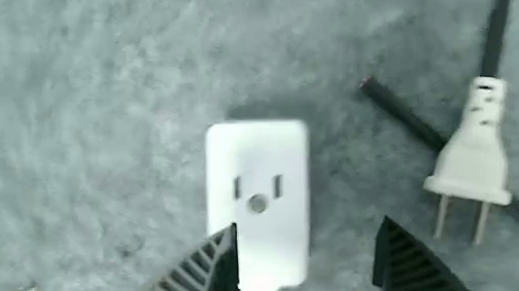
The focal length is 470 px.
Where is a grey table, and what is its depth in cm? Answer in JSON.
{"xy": [81, 66], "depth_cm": 14.1}
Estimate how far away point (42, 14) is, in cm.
13.9
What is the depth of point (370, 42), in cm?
13.4
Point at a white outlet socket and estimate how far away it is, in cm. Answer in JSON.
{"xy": [256, 188], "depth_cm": 12.9}
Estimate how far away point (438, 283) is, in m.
0.097
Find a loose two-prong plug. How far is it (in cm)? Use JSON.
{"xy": [470, 158], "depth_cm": 13.1}
